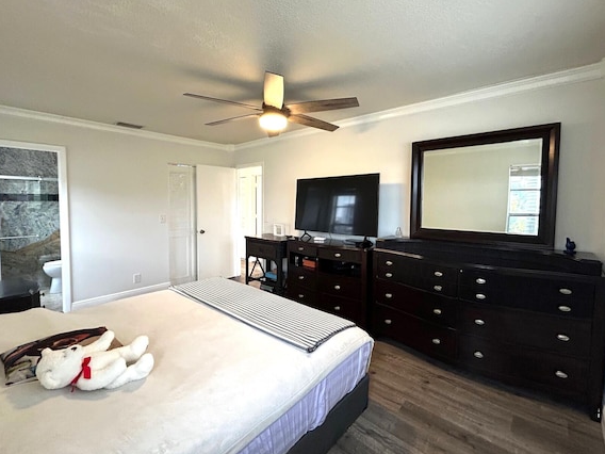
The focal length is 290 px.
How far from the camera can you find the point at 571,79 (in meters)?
2.31

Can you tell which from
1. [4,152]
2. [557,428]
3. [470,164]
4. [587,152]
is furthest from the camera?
[4,152]

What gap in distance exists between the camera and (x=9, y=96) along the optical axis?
9.14 ft

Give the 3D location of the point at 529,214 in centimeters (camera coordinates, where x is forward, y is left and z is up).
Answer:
(250, -190, 11)

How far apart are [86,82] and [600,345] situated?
436 centimetres

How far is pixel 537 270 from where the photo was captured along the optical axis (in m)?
2.25

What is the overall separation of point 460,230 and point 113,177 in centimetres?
435

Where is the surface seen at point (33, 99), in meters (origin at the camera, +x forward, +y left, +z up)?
(2.88, 2.78, 1.32)

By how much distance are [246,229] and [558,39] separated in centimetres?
625

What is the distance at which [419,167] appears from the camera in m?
3.07

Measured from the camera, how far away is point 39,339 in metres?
1.50

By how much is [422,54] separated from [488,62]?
54cm

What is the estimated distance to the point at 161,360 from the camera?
1.40 metres

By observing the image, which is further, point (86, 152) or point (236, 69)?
point (86, 152)

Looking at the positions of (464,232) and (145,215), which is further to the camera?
(145,215)

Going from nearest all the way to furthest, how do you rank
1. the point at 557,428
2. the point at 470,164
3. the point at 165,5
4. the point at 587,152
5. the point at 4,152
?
the point at 165,5 < the point at 557,428 < the point at 587,152 < the point at 470,164 < the point at 4,152

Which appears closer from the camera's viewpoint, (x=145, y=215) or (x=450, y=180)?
(x=450, y=180)

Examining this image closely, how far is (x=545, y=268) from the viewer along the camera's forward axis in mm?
2344

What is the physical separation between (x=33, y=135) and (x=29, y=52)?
6.22ft

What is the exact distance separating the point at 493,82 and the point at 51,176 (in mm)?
5244

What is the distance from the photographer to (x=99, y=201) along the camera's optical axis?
12.6ft

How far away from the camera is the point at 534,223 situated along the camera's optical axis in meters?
2.48

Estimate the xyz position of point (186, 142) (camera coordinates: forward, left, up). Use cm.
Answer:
(469, 191, 140)
